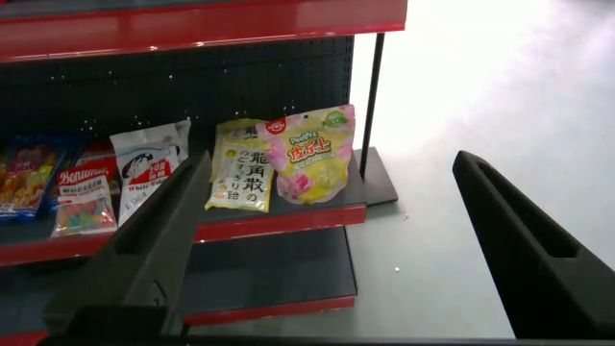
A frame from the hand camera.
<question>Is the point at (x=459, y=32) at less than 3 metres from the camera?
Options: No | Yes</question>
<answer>Yes</answer>
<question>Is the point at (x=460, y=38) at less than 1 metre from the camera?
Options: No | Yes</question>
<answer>No</answer>
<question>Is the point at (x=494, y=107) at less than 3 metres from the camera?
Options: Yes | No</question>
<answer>Yes</answer>
